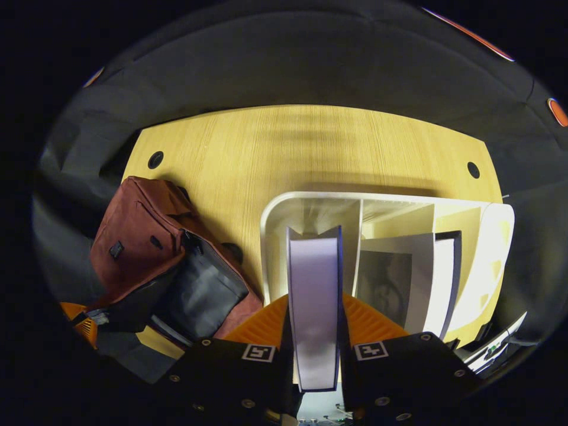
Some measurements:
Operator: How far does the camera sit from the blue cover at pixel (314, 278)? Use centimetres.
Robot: 11.4 cm.
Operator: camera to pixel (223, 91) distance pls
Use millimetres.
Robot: 298 mm.
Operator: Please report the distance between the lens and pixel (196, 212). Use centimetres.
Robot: 35.6 cm.
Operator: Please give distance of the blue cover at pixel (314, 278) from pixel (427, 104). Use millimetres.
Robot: 438 mm.
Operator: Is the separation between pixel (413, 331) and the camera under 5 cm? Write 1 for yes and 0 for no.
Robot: 0
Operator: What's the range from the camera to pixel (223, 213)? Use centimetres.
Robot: 36.1 cm.
